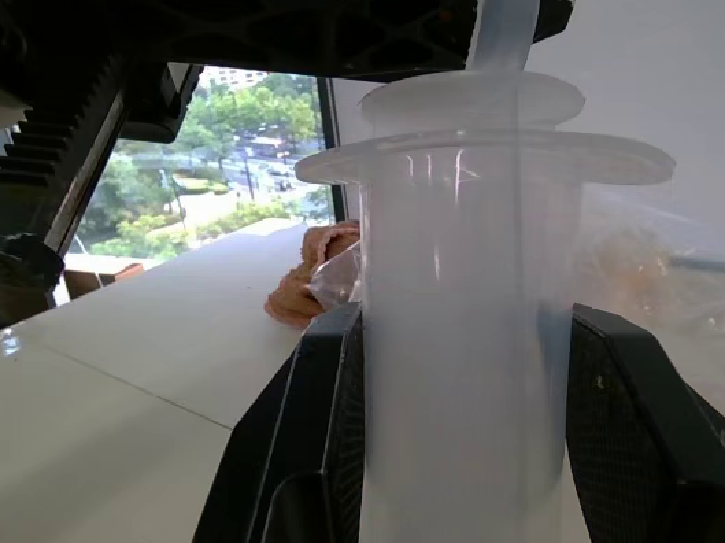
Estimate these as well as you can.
depth of the syringe at pixel (461, 369)
8.2 cm
How far away does the point at (543, 322) sit from the point where this was shot?
8.3 cm
I'd like to know how much farther the point at (318, 268) is than the point at (392, 141) from where the camera is.
38.2 cm
Depth of the point at (685, 384) from the viewer?
6.9 cm
Could you estimate how far the point at (561, 379) is from the camera?
8.4 cm
